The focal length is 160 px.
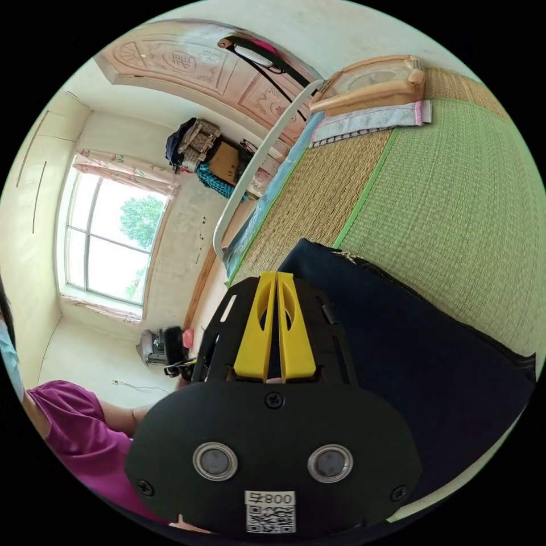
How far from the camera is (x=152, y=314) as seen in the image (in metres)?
3.232

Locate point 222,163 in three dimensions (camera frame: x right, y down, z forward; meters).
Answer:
(-0.756, -1.610, 1.843)

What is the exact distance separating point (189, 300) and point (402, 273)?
13.430ft

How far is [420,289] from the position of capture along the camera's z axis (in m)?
0.193

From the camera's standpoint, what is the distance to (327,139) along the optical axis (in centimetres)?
43.0

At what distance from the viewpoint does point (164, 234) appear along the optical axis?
266.6 centimetres

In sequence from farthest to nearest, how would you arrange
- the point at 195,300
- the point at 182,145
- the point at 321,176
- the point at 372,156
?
the point at 195,300 > the point at 182,145 > the point at 321,176 > the point at 372,156

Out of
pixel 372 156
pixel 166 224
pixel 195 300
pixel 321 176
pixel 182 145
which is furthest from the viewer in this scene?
pixel 195 300

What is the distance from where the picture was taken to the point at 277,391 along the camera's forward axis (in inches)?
1.88

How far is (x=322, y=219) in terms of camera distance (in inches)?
15.41

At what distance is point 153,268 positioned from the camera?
9.295 ft

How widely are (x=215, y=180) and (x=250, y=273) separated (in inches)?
83.40

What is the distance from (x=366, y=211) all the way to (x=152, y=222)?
360.9 centimetres

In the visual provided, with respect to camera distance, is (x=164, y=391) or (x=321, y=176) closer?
(x=321, y=176)

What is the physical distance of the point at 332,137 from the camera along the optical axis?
1.354ft

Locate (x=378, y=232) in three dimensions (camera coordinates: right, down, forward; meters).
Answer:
(0.201, -0.090, 0.271)

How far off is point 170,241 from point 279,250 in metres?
3.200

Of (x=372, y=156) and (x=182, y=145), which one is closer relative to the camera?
(x=372, y=156)

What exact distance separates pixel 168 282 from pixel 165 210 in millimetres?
1560

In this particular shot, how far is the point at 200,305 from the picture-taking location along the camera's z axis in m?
3.529

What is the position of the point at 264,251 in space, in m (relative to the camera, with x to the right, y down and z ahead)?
(-0.039, -0.092, 0.546)

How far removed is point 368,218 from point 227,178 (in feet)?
7.607

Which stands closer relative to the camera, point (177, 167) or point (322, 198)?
point (322, 198)
